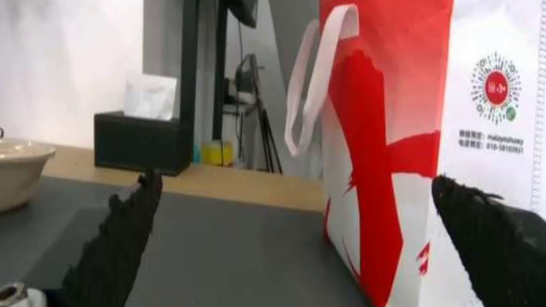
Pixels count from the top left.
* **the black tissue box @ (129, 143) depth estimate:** 75.7 centimetres
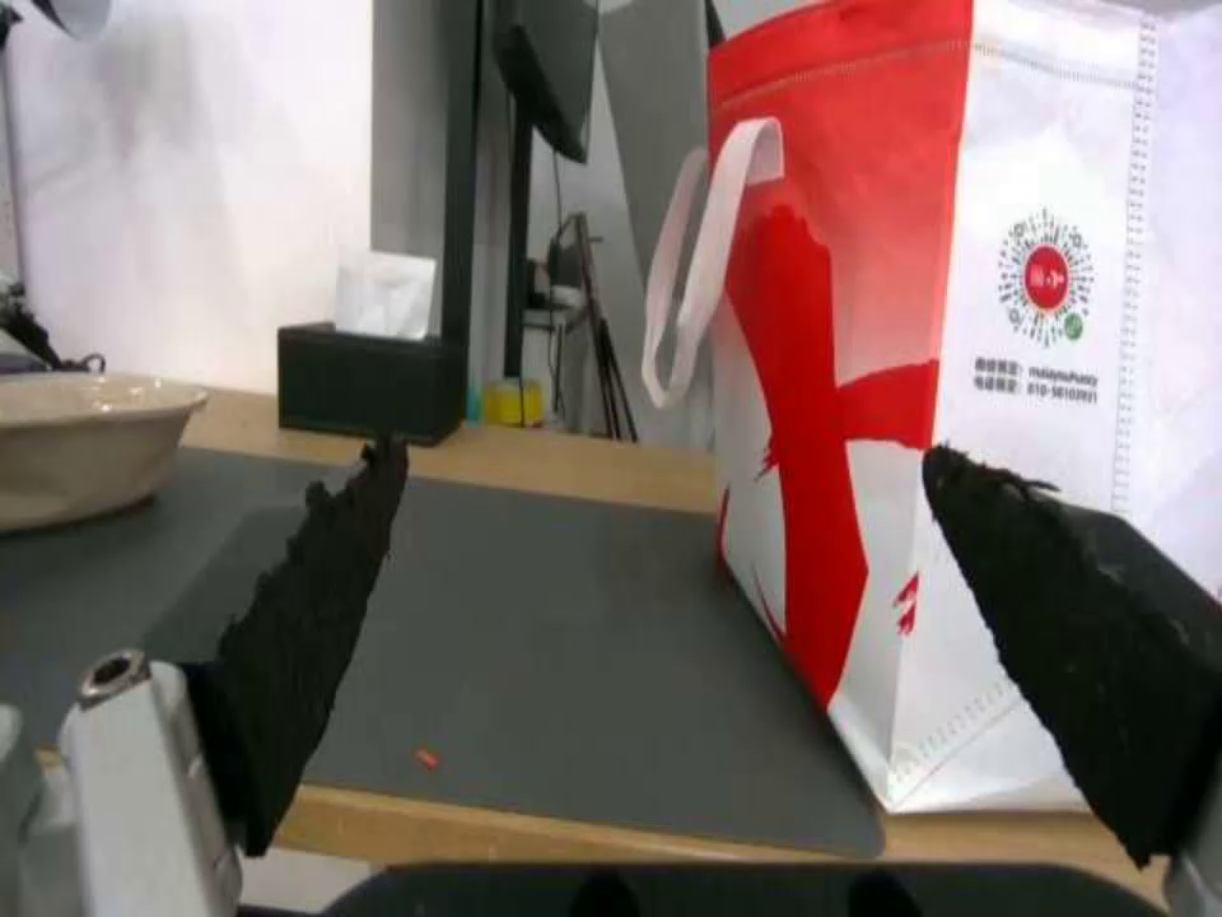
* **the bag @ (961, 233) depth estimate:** 26.4 centimetres
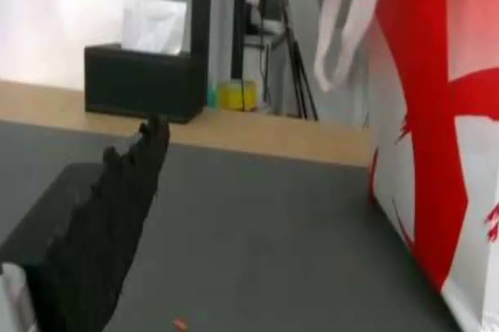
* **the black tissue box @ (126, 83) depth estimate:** 75.5 centimetres
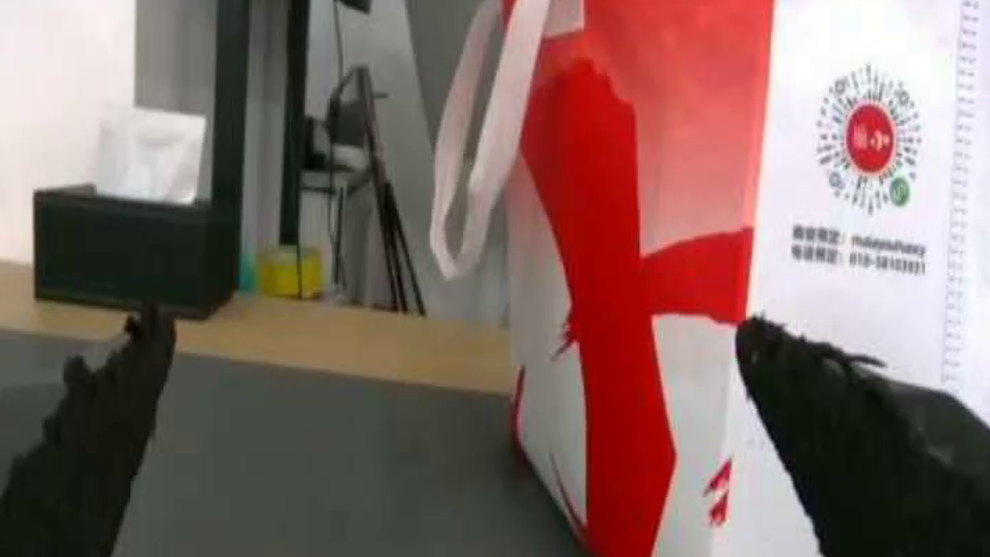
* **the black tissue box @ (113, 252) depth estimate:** 75.8 centimetres
